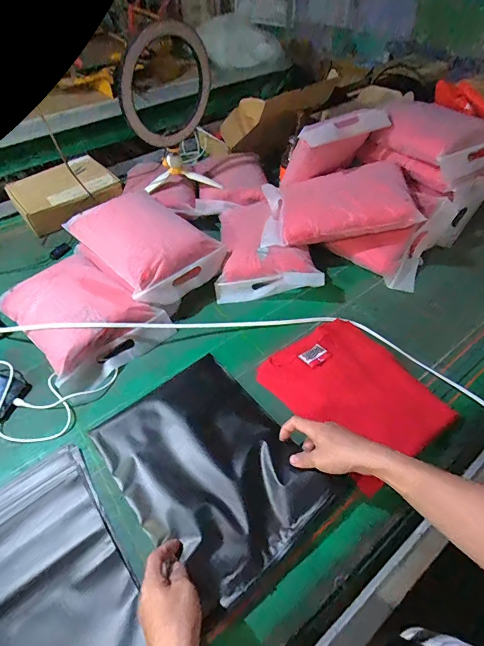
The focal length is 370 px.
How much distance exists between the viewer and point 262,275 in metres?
0.82

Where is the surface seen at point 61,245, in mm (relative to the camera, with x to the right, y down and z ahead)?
(-445, -192, 925)

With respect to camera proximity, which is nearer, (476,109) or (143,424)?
(143,424)

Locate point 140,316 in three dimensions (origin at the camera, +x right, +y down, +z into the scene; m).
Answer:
(-0.197, -0.012, 0.727)

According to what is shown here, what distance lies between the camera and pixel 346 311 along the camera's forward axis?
0.84 m

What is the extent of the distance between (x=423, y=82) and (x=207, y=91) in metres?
0.93

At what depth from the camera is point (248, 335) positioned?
0.76 m

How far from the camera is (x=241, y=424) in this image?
616mm

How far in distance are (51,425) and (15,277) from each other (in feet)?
1.46

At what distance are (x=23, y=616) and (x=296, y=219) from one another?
806mm

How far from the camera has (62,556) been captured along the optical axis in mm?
513

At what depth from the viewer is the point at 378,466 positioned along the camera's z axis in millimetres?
473

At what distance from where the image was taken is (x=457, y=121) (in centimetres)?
89.9

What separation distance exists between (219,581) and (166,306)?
0.48 metres

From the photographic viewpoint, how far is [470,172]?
2.886 feet

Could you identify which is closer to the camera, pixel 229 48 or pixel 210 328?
pixel 210 328

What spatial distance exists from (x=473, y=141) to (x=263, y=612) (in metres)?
1.07

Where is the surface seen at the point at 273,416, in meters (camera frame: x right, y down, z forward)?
(0.054, 0.162, 0.649)

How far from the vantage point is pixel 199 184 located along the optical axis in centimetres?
101.4

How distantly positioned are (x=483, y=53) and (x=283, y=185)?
2085 millimetres

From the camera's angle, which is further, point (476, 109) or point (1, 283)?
point (476, 109)

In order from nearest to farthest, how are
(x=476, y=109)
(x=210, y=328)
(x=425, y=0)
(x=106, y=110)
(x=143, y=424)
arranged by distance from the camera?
1. (x=143, y=424)
2. (x=210, y=328)
3. (x=476, y=109)
4. (x=106, y=110)
5. (x=425, y=0)

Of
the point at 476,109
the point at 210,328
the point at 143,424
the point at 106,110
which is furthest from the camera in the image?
the point at 106,110
